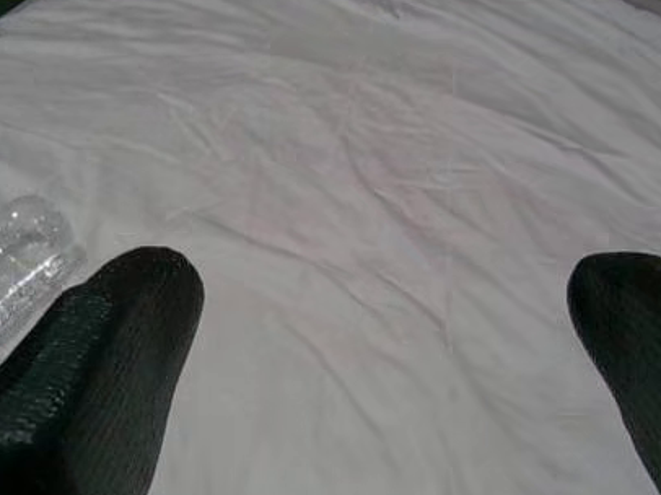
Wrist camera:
Input: Is the point at (580, 109) in excess of 1000 mm from the lens? Yes or no?
Output: no
Input: What is the depth value of the point at (578, 471)? Answer in a sentence.
Output: From the viewpoint of this photo, the point at (578, 471) is 374 mm away.
Input: Depth estimate for the point at (420, 233), please. Answer in a sentence.
Output: The depth of the point at (420, 233) is 525 mm.
Input: The point at (113, 318) is less than 55 mm from camera, true? Yes or no?
Output: no
